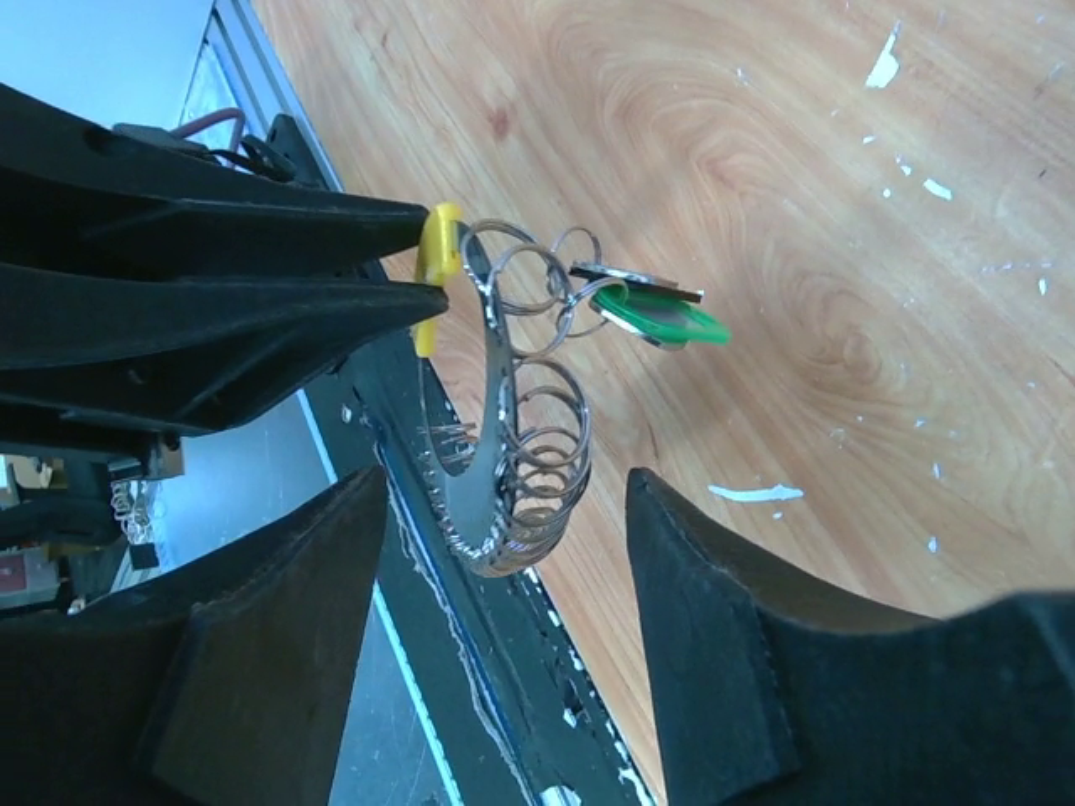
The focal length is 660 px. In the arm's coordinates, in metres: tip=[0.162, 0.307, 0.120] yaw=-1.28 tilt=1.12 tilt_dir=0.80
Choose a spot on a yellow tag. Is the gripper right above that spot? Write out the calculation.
Yellow tag: pixel (439, 247)
Spot straight below the gripper: (504, 484)
Offset right in the image: about -0.018 m
Offset up in the image: about 0.056 m
Image right, in the arm's axes = (cos(yaw), sin(yaw)) = (cos(-1.28), sin(-1.28)) = (0.287, -0.958)
Image up, in the arm's axes = (-sin(yaw), cos(yaw)) = (0.958, 0.287)
Move = offset right * image right + offset up * image up = -0.018 * (0.287, -0.958) + 0.056 * (0.958, 0.287) = (0.048, 0.033) m
Target = tip + move = (0.162, 0.307) + (0.048, 0.033) = (0.210, 0.340) m
Length of the move = sqrt(0.048^2 + 0.033^2) = 0.058 m
Lined up (within 0.02 m)? 0.058 >= 0.02, so no
